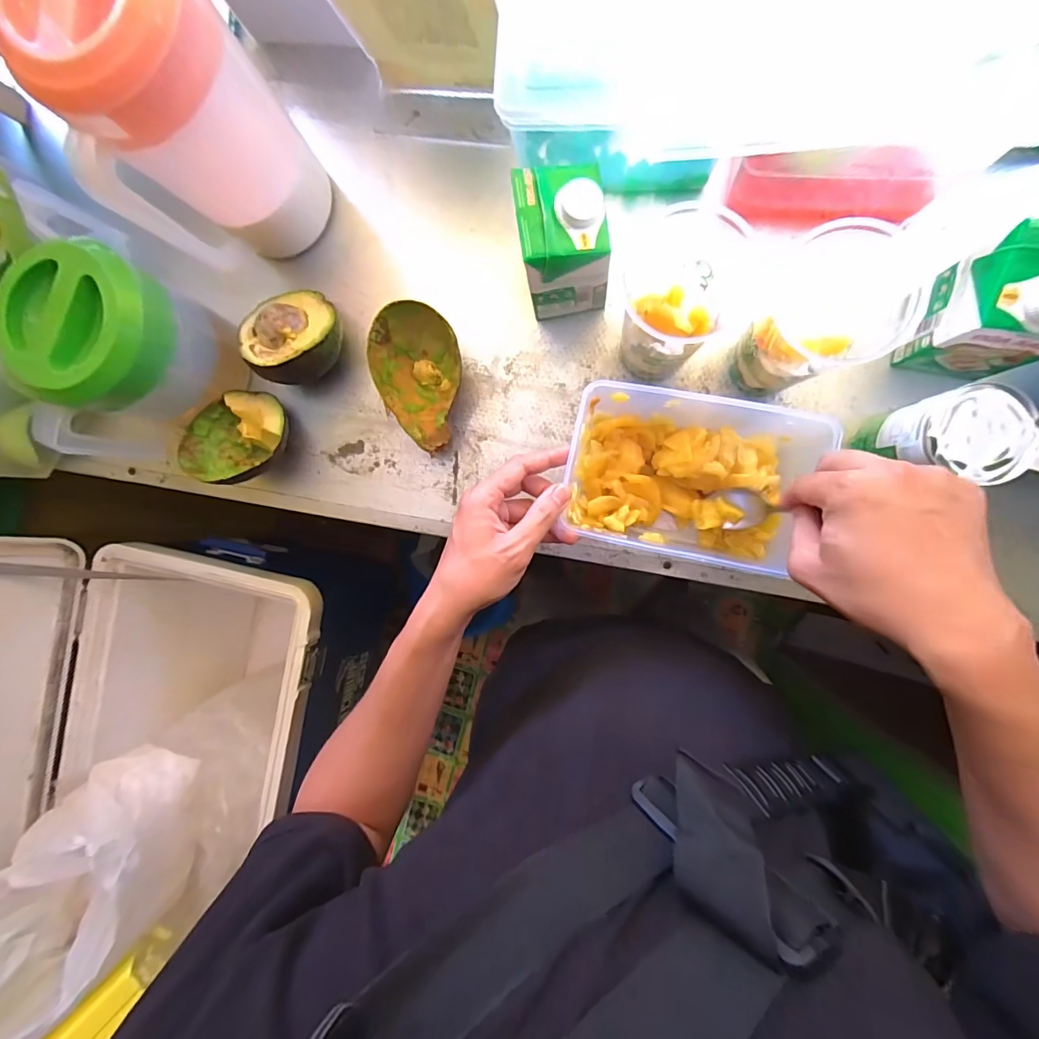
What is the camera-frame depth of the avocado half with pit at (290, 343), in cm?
47.5
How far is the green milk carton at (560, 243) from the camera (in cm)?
41.5
